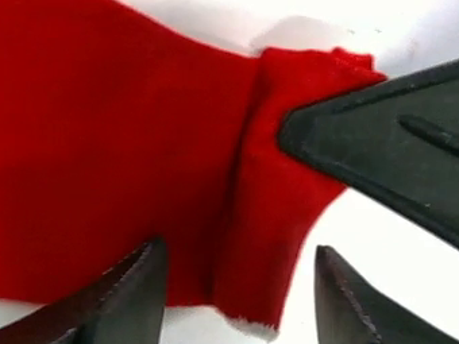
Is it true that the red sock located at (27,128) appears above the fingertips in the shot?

yes

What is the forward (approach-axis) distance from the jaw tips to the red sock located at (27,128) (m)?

0.015 m

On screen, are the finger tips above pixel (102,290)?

yes

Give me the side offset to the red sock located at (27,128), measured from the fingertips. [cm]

left 5.3 cm

